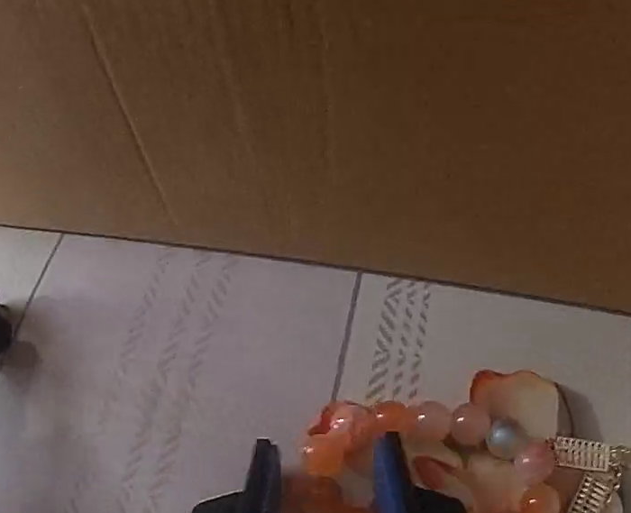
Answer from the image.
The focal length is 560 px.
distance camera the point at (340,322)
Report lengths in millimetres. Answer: 145
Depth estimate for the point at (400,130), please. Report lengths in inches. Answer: 4.2
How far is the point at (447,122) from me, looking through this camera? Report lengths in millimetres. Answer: 102
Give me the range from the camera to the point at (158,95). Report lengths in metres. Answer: 0.110
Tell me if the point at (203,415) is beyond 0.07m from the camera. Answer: yes
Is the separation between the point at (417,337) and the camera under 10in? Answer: yes
